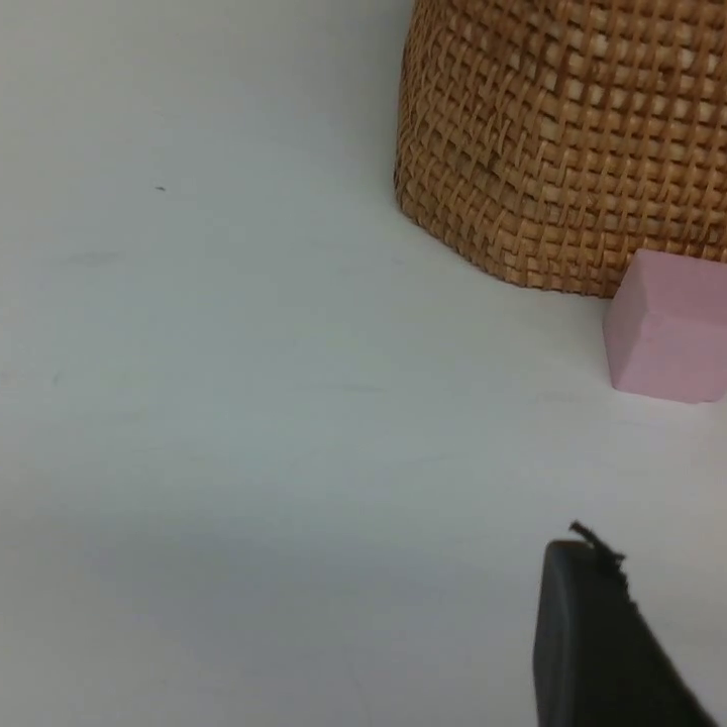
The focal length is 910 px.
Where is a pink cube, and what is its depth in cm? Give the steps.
Location: (677, 328)
Edge pixels: (666, 399), (692, 259)
Size in pixels = sqrt((692 - 666)^2 + (399 - 259)^2) = 142 px
True size: about 4.7 cm
Depth = focal length * true size / size in pixels = 910 * 4.7 / 142 = 30.1 cm
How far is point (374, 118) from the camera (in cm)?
42.4
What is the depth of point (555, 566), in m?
0.107
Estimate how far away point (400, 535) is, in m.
0.247
